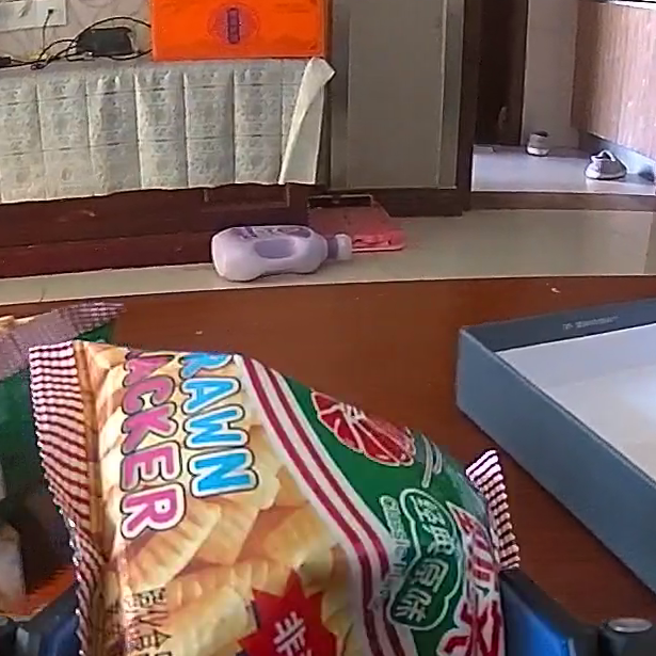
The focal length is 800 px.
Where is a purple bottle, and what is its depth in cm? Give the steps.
Pixel: (275, 252)
Edge pixels: (212, 255), (351, 247)
Apparent size = √((351 - 212)² + (255 - 247)²) = 139 px
Real size ≈ 34.8 cm
Depth = focal length × real size / apparent size = 800 × 34.8 / 139 = 200.3 cm
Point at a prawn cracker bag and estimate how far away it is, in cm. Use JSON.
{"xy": [270, 540], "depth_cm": 11.4}
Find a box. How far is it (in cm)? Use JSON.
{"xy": [579, 342], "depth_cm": 41.1}
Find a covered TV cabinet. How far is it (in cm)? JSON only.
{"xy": [78, 134], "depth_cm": 177.2}
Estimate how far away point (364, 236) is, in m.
2.048
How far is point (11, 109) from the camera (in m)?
1.709
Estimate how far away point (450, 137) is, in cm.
233.7
